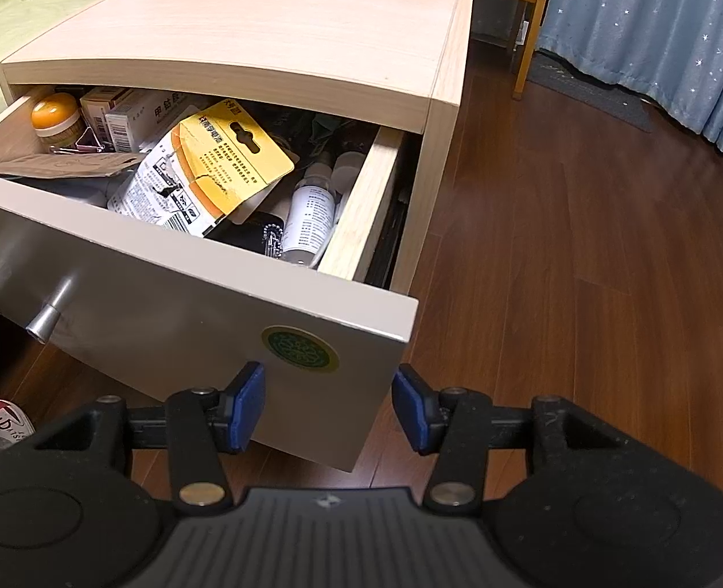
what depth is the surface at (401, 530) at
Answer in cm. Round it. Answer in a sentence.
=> Seen from the camera, the surface at (401, 530) lies at a depth of 5 cm.
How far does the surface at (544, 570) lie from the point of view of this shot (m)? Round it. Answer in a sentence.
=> In camera coordinates, the surface at (544, 570) has a depth of 0.04 m.
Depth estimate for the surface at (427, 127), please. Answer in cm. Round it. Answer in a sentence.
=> From where the picture was taken, the surface at (427, 127) is about 20 cm away.
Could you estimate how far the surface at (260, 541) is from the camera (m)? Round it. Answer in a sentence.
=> In this image, the depth of the surface at (260, 541) is roughly 0.05 m.
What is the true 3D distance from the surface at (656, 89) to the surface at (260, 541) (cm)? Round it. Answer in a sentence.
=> The surface at (260, 541) lies at a distance from the surface at (656, 89) of about 194 cm.
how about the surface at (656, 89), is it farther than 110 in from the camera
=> No
